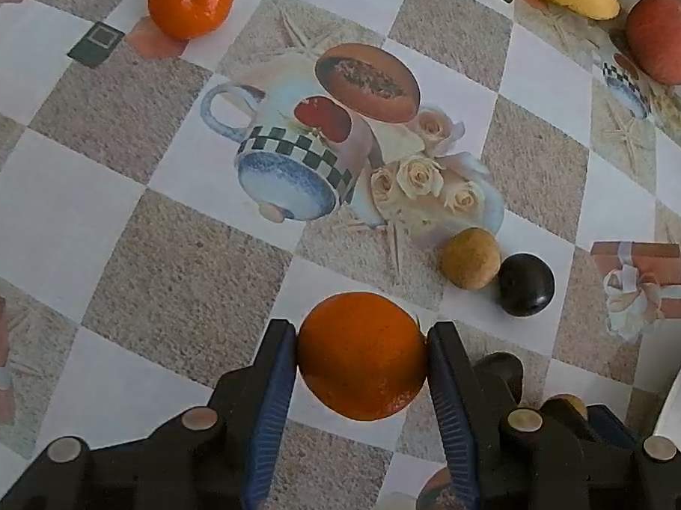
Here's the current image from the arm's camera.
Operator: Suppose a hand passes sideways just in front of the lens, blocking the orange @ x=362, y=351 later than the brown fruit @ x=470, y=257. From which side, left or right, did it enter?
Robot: right
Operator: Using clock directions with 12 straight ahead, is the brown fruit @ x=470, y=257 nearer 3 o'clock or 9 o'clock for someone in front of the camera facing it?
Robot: 9 o'clock
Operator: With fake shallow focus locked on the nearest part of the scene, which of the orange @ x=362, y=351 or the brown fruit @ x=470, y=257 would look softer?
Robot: the brown fruit
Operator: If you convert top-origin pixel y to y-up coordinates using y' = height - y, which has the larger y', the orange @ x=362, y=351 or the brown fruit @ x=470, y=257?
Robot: the brown fruit
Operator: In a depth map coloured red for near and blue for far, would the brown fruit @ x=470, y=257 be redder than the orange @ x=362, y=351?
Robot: no
